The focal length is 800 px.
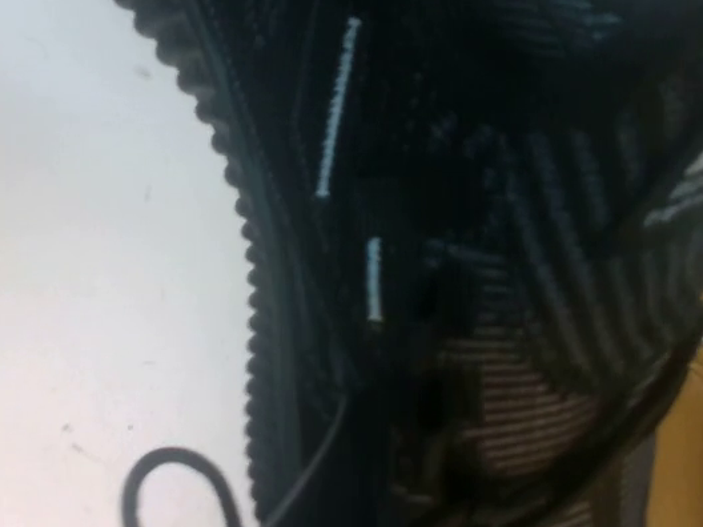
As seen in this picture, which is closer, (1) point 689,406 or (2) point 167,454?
(2) point 167,454

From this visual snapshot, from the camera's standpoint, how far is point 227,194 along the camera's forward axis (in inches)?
18.84

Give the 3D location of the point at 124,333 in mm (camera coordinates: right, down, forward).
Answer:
(-122, 38, 427)

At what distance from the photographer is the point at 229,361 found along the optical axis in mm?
443

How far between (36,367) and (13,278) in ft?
0.161

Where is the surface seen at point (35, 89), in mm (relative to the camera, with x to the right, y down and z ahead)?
(-179, -98, 455)

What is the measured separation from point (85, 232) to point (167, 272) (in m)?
0.049

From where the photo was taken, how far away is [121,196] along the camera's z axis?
452mm

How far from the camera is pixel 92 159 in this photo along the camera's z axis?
1.487 ft

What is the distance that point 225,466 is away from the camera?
42.3cm

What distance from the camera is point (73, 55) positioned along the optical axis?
471 mm

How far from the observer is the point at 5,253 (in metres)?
0.418

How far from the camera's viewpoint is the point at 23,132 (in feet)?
1.455

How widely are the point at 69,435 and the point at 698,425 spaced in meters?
0.398

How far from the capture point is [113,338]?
424 mm

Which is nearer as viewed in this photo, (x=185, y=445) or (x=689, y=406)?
(x=185, y=445)

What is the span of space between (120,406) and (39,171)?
0.453 ft

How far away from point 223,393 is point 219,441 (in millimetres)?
26

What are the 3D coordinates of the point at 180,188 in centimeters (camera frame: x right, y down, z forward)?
(-10.0, -4.4, 46.8)

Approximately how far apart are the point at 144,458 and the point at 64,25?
0.257 metres
